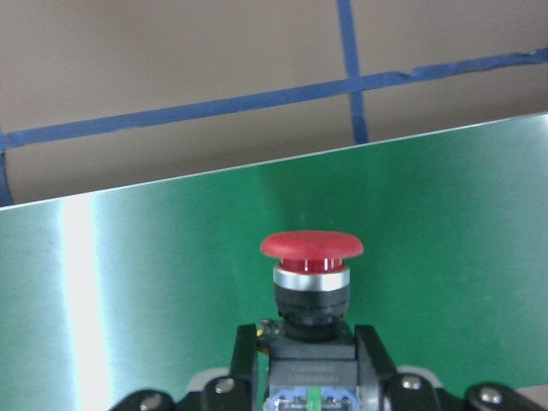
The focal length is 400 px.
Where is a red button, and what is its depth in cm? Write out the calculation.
Pixel: (305, 252)
Edge pixels: (262, 252), (362, 252)
Span in the image = 362 - 262 = 100 px
True span ≈ 4.0 cm
Distance from the camera = focal length · true span / span in the image = 400 · 4.0 / 100 = 16.0 cm
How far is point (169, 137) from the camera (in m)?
0.270
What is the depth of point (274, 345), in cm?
14.3
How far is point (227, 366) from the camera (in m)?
0.211
